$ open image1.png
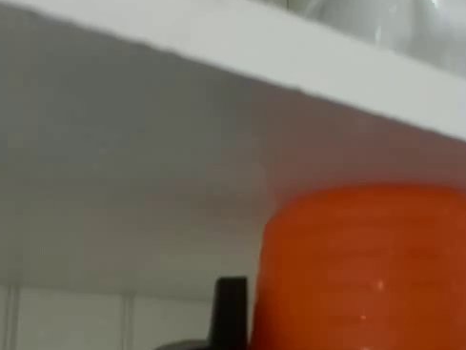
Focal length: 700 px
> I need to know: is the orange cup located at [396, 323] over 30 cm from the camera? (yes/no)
No.
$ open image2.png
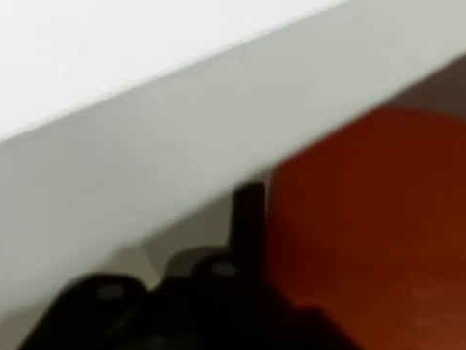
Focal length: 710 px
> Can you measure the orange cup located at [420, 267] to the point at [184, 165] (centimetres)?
9.1
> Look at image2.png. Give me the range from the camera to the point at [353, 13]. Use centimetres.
7.7
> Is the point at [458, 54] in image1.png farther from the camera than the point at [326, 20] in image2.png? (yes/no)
Yes.
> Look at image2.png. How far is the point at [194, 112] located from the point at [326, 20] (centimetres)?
2.0
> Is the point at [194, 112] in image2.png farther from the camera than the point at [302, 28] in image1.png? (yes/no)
No.
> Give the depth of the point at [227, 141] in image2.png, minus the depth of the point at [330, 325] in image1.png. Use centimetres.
-7.2
